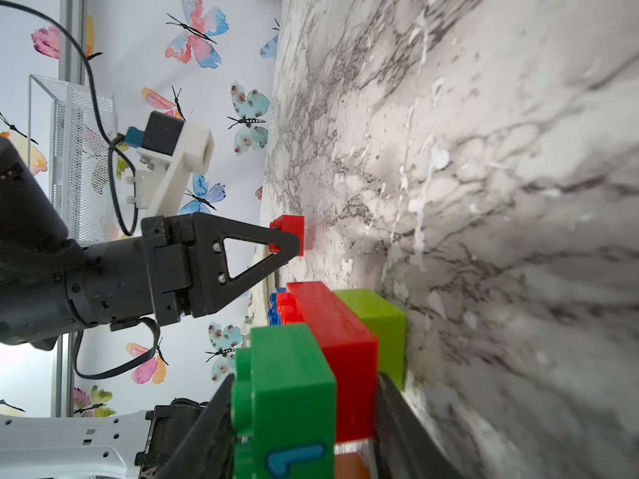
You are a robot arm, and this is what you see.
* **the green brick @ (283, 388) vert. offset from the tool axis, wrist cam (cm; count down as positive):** -3.3
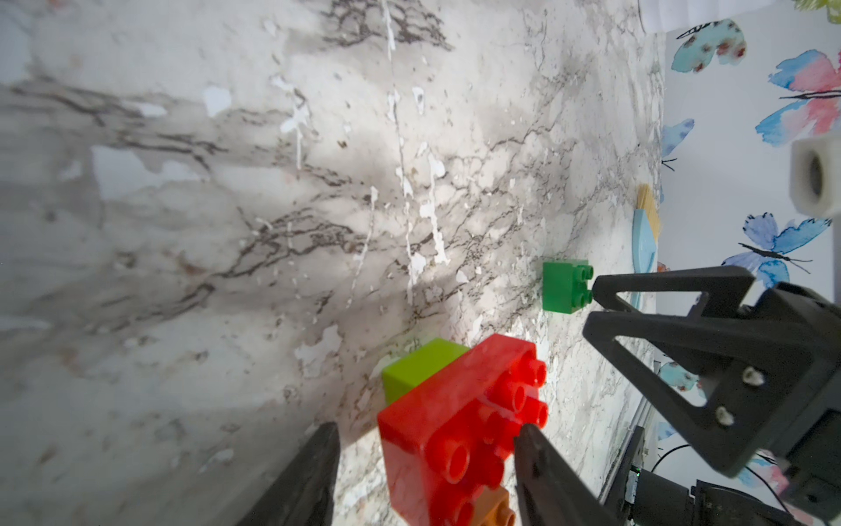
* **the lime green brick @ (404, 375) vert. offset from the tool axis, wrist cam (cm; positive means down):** -1.0
